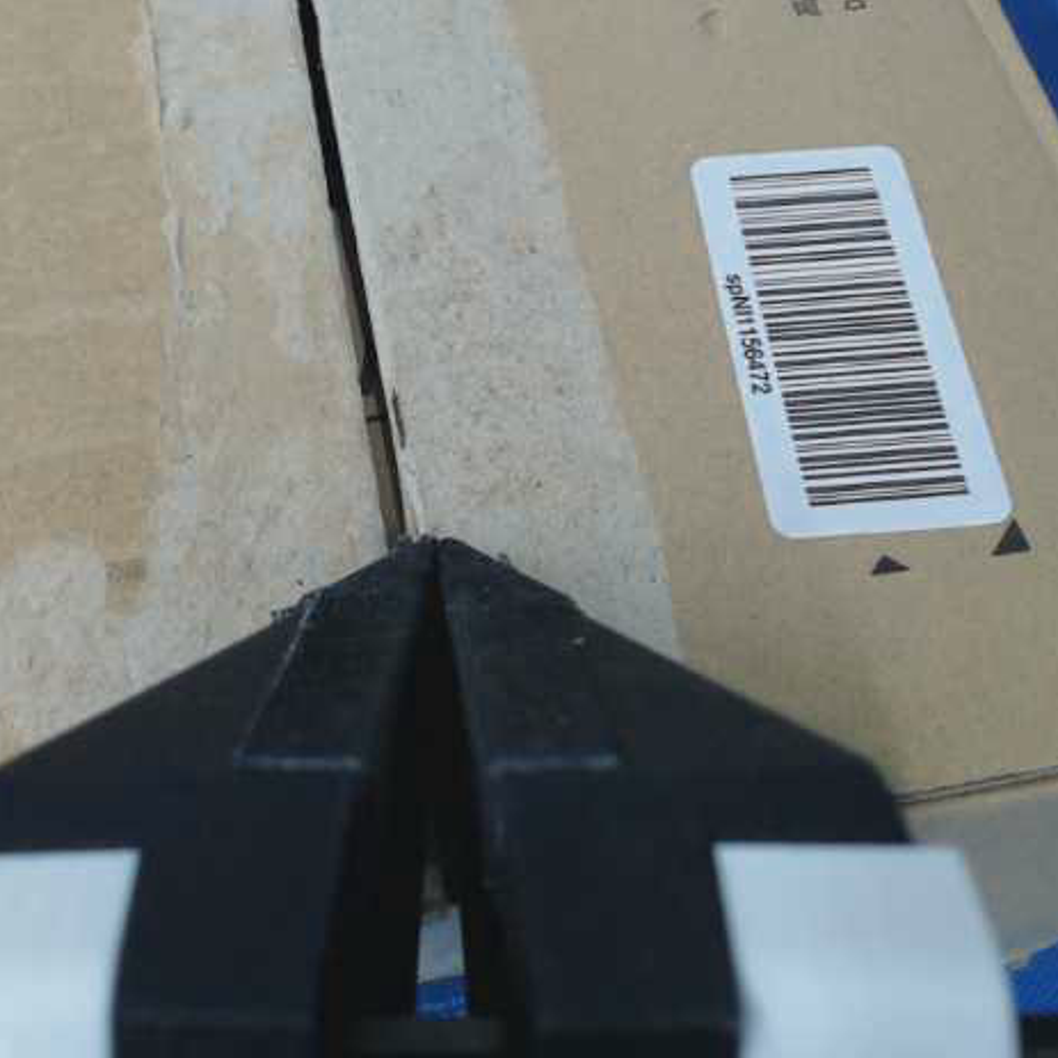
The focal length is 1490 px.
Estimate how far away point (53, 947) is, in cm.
7.8
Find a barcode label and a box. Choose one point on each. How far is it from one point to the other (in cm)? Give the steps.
Barcode label: pixel (871, 439), depth ≈ 17.7 cm
Box: pixel (581, 359), depth ≈ 18.1 cm
Gap across the image ≈ 3.6 cm
Depth gap = 18.1 − 17.7 = 0.4 cm
Total distance = √(gap across the image² + depth gap²) = √(3.6² + 0.4²) = 3.6 cm
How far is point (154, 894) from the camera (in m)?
0.081
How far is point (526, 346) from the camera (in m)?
0.182
